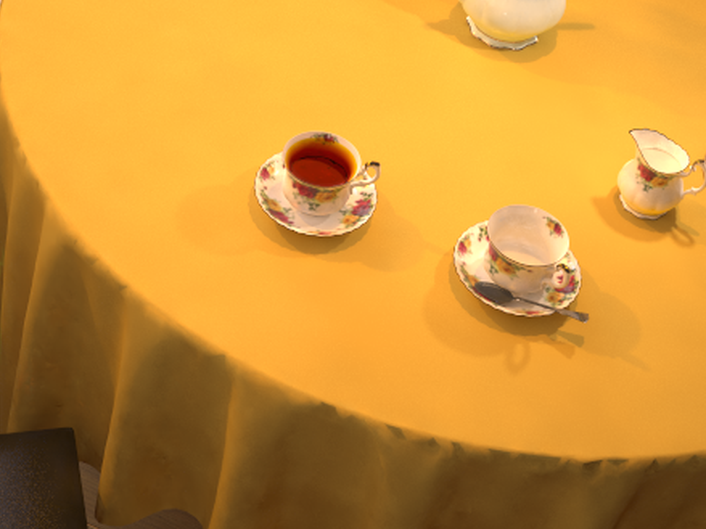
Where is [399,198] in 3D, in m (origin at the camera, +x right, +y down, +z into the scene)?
(0.05, -0.08, 1.70)

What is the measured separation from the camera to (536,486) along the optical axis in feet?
5.00

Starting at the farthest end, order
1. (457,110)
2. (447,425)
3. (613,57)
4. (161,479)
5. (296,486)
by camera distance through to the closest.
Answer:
(613,57) > (457,110) > (161,479) > (296,486) > (447,425)

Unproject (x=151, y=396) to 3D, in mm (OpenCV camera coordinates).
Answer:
(-223, 145, 1596)

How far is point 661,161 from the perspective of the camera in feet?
5.63

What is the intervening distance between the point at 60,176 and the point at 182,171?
5.7 inches

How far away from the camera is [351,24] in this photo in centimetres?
191

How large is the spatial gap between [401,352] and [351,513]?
0.19 meters

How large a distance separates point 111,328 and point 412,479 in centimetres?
38

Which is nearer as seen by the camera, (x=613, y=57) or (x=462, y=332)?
(x=462, y=332)

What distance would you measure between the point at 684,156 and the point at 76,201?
0.71 metres

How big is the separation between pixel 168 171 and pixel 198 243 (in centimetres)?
12

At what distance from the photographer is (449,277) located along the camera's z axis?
1630 millimetres

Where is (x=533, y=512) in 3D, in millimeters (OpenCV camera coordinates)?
(185, 255, 1558)

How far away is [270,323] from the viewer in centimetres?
155

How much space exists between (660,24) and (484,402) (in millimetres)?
734

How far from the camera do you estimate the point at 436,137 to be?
1.78 meters

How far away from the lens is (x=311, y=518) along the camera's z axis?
1.63 meters

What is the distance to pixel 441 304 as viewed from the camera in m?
1.60

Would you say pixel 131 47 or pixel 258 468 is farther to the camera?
pixel 131 47

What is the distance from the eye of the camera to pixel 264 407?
1509mm

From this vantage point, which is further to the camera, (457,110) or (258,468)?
(457,110)

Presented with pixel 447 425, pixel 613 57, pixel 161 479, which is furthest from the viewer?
pixel 613 57
